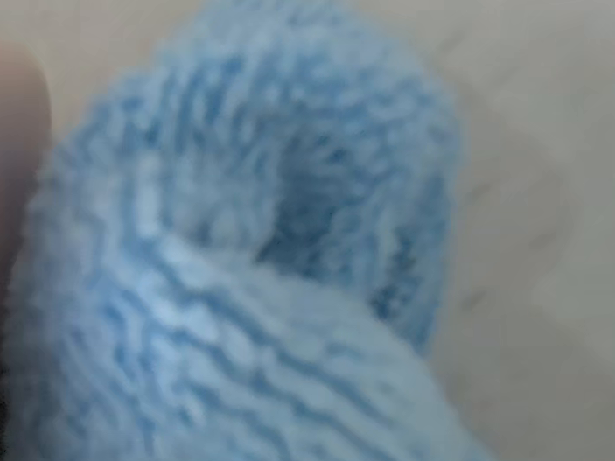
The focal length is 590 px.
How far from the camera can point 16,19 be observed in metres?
0.096

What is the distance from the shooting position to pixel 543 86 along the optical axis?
7.5cm

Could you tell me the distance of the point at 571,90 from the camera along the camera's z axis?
2.91 inches

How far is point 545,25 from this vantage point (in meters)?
0.074

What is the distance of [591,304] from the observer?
0.246ft

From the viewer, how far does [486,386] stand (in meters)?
0.079

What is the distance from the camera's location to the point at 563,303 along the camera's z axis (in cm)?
7.6

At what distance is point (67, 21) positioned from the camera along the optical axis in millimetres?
93

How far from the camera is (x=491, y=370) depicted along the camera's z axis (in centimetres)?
7.9
